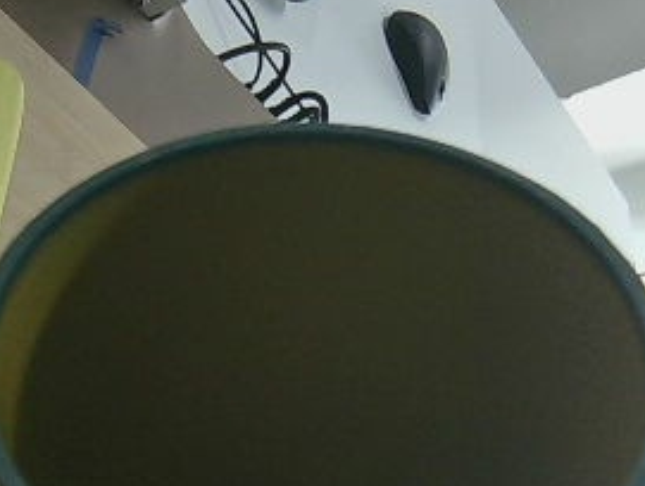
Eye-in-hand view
* **the surface at (x=324, y=5) depth value:** 40.1 inches.
* **the surface at (x=360, y=277) depth value:** 6.4 inches.
* **the surface at (x=617, y=344) depth value:** 5.6 inches.
* **the surface at (x=310, y=72) depth value:** 37.6 inches.
* **the surface at (x=153, y=36) depth value:** 22.4 inches.
* **the surface at (x=72, y=444) depth value:** 6.4 inches.
